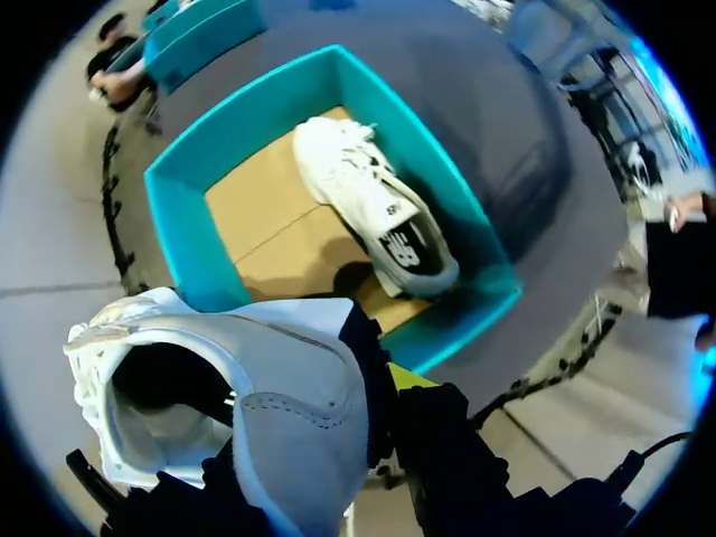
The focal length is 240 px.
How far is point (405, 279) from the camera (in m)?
0.238
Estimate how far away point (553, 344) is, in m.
0.341
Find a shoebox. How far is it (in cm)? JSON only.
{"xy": [244, 237], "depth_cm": 33.0}
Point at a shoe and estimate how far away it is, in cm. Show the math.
Location: (347, 173)
Opposite edges: (347, 225), (405, 185)
Size in the image = sqrt((405 - 347)^2 + (225 - 185)^2) = 70 px
Physical size ≈ 7.6 cm
Distance = focal length * physical size / size in the image = 240 * 7.6 / 70 = 26.1 cm
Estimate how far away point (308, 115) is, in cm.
31.4
